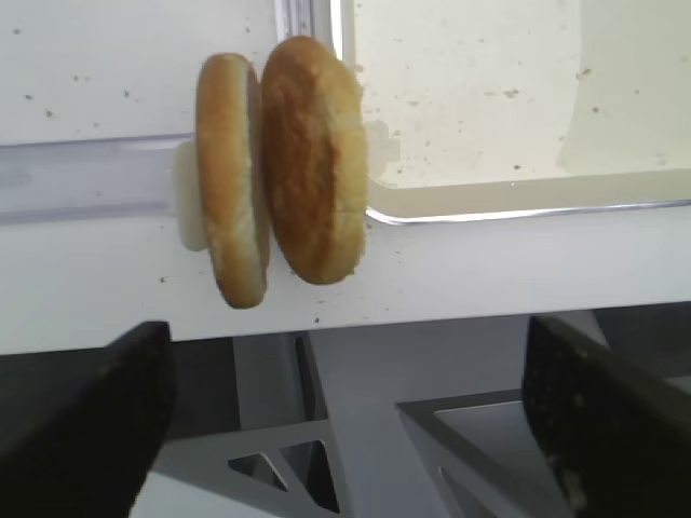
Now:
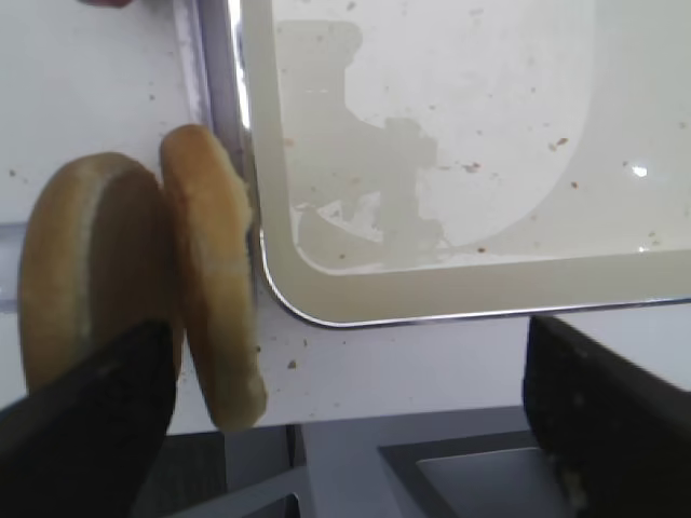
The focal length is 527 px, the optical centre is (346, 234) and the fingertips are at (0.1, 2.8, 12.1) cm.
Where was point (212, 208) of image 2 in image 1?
[336, 81]
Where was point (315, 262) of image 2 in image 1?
[377, 177]
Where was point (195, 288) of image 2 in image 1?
[313, 152]
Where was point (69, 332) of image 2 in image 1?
[238, 163]
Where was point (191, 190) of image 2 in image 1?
[316, 70]
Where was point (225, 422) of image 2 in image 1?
[331, 268]
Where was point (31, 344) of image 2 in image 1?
[210, 170]
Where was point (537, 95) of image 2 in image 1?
[565, 31]
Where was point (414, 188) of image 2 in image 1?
[464, 111]
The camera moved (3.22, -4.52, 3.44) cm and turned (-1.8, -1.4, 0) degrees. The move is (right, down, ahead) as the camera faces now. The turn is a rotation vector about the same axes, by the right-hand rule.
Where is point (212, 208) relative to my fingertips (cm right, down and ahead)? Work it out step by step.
Same point in image 1: (336, 81)
Lens distortion: small
With the camera's turn undone = (336, 81) rotated by (1.8, 1.4, 0) degrees = (349, 63)
Disparity in y = 63 - 208 = -145 px
Pixels from centre = 63 - 234 = -171 px
Depth = (focal length × move down - pixels from centre × move ahead) / disparity = (527 × (-4.52) - (-171) × 3.44) / (-145) = (-2382.04 - (-588.24)) / (-145) = -1793.8 / (-145) = 12.4 cm
Right of the camera = (x - centre x) × depth / focal length = (212 - 346) × 12.4 / 527 = -3.2 cm
Down from the camera = (y - centre y) × depth / focal length = (208 - 234) × 12.4 / 527 = -0.6 cm
Offset = (right, down, depth) - fingertips = (-3.2, -0.6, 12.4) - (0.1, 2.8, 12.1) = (-3.3, -3.4, 0.3) cm
Between the fingers? no
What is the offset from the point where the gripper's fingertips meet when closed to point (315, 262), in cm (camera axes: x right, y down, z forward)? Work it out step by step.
Same point in image 1: (377, 177)
Lens distortion: small
With the camera's turn undone = (377, 177) rotated by (1.8, 1.4, 0) degrees = (390, 160)
Disparity in y = 160 - 262 = -102 px
Pixels from centre = 160 - 234 = -74 px
Depth = (focal length × move down - pixels from centre × move ahead) / disparity = (527 × (-4.52) - (-74) × 3.44) / (-102) = (-2382.04 - (-254.56)) / (-102) = -2127.48 / (-102) = 20.9 cm
Right of the camera = (x - centre x) × depth / focal length = (315 - 346) × 20.9 / 527 = -1.2 cm
Down from the camera = (y - centre y) × depth / focal length = (262 - 234) × 20.9 / 527 = 1.1 cm
Offset = (right, down, depth) - fingertips = (-1.2, 1.1, 20.9) - (0.1, 2.8, 12.1) = (-1.3, -1.7, 8.8) cm
Between the fingers? no
